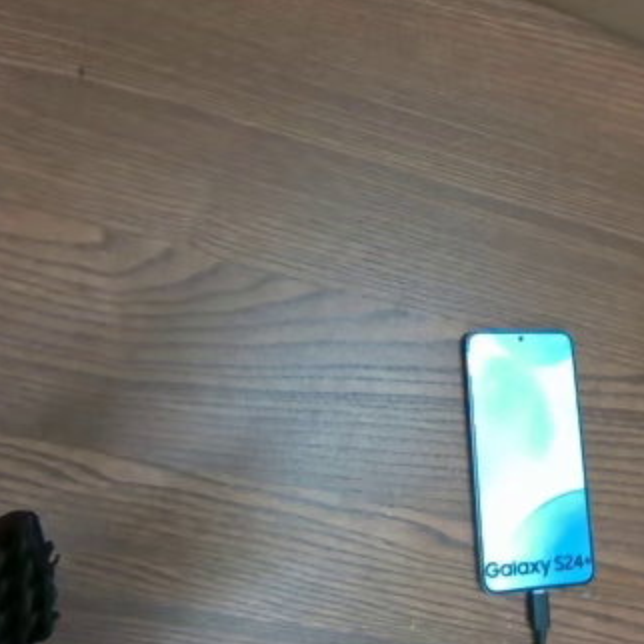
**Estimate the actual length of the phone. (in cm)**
Around 15.8 cm, longest side.

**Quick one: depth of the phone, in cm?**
Close to 39.8 cm.

